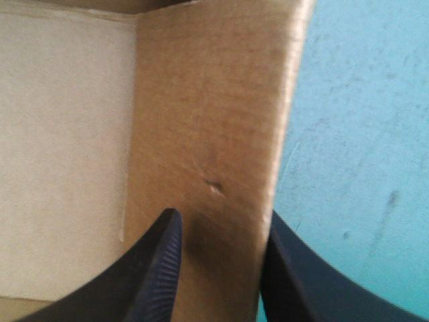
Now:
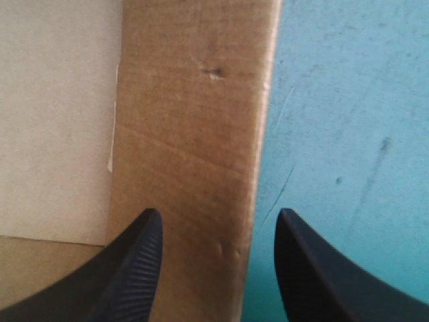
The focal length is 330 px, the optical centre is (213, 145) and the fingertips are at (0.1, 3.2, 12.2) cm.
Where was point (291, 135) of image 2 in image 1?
[296, 189]
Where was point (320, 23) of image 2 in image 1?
[325, 76]
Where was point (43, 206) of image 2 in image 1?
[48, 268]
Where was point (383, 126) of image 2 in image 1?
[391, 179]
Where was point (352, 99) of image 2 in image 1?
[359, 153]
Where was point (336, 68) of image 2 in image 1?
[342, 122]
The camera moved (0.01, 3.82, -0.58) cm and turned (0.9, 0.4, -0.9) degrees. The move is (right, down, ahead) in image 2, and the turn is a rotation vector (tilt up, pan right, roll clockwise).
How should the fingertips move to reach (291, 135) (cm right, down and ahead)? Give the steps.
In image 1: (296, 189)
Lens distortion: small
Corrected for the turn = (296, 189) rotated by (-0.9, -0.4, 0.9) degrees = (293, 195)
Parallax in y = 195 − 135 = 60 px
Pixels from centre = 195 − 145 = 50 px
Depth = (focal length × move down − pixels from centre × move ahead) / parallax = (330 × 3.82 − 50 × (-0.58)) / 60 = (1260.6 − (-29)) / 60 = 1289.6 / 60 = 21.5 cm
Right of the camera = (x − centre x) × depth / focal length = (291 − 213) × 21.5 / 330 = 5.1 cm
Down from the camera = (y − centre y) × depth / focal length = (135 − 145) × 21.5 / 330 = -0.7 cm
Offset = (right, down, depth) − fingertips = (5.1, -0.7, 21.5) − (0.1, 3.2, 12.2) = (5.0, -3.9, 9.3) cm
Between the fingers? no
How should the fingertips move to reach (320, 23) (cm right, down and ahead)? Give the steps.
In image 1: (325, 76)
Lens distortion: small
Corrected for the turn = (325, 76) rotated by (-0.9, -0.4, 0.9) degrees = (323, 83)
Parallax in y = 83 − 23 = 60 px
Pixels from centre = 83 − 145 = -62 px
Depth = (focal length × move down − pixels from centre × move ahead) / parallax = (330 × 3.82 − (-62) × (-0.58)) / 60 = (1260.6 − 35.96) / 60 = 1224.64 / 60 = 20.4 cm
Right of the camera = (x − centre x) × depth / focal length = (320 − 213) × 20.4 / 330 = 6.6 cm
Down from the camera = (y − centre y) × depth / focal length = (23 − 145) × 20.4 / 330 = -7.5 cm
Offset = (right, down, depth) − fingertips = (6.6, -7.5, 20.4) − (0.1, 3.2, 12.2) = (6.5, -10.7, 8.2) cm
Between the fingers? no
